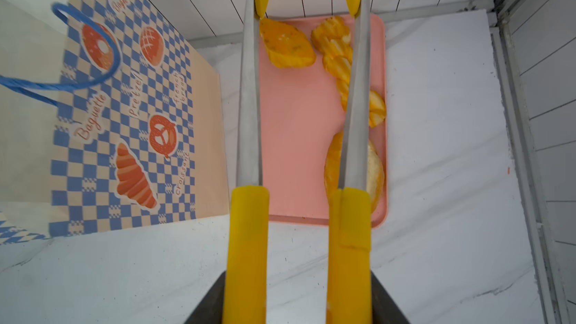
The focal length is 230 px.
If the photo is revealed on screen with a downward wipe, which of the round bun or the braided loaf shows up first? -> the braided loaf
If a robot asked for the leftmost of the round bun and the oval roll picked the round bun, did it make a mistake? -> yes
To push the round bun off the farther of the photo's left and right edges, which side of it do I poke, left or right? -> right
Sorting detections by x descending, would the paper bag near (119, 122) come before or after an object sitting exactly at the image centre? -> after
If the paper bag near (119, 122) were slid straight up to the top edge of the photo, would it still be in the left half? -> yes
